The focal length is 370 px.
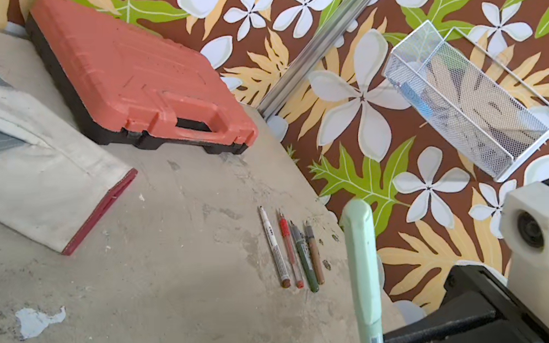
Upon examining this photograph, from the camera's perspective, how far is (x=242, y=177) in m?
0.600

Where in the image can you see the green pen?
(361, 279)

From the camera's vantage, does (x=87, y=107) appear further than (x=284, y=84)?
No

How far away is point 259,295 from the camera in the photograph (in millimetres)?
438

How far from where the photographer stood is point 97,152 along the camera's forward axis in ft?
1.295

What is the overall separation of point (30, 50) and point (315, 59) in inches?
21.27

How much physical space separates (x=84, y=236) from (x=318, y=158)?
0.587 m

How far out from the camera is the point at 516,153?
60.8 centimetres

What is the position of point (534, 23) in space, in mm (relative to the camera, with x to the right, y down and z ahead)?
(458, -245, 603)

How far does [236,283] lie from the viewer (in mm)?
426

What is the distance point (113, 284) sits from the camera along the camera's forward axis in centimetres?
32.9

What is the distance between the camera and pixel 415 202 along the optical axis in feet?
2.343

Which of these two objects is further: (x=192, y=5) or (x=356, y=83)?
(x=356, y=83)

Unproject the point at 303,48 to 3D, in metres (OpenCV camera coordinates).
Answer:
(0.071, -0.259, 0.843)

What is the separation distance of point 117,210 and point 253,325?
6.98 inches

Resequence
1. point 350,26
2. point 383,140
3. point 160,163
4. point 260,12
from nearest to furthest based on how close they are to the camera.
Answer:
point 160,163, point 260,12, point 383,140, point 350,26

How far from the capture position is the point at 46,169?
34.9 cm

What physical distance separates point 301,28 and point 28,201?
0.611m
